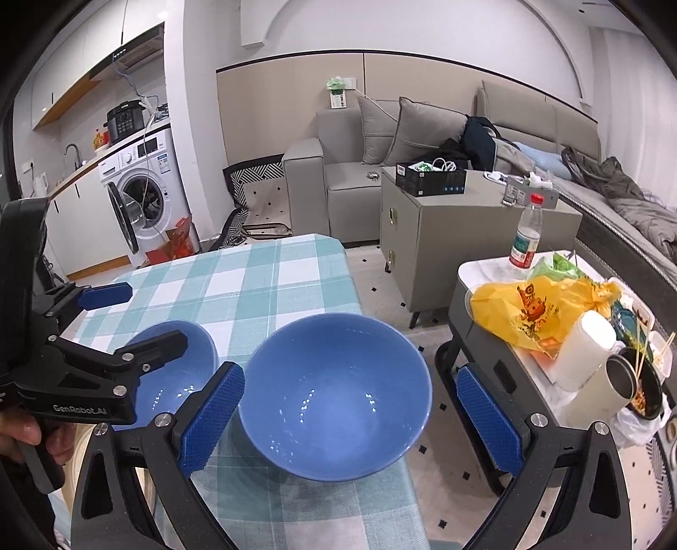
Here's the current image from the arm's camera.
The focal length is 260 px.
The image puts the surface at <362, 285> at a depth of 45.4 in.
Seen from the camera, the surface at <370, 443> lies at a depth of 8.7 in.
In the real scene, the surface at <362, 285> and the surface at <359, 217> are separated by 13.8 in, point to point.
The camera is separated from the surface at <153, 138> by 36.5 in.
As the crow flies, the surface at <153, 138> to the surface at <323, 131> is 42.9 in.
The surface at <194, 446> sits 2.5 in from the camera.
The depth of the surface at <185, 280> is 19.2 in.
The surface at <185, 280> and the surface at <194, 446> are 21.0 in apart.
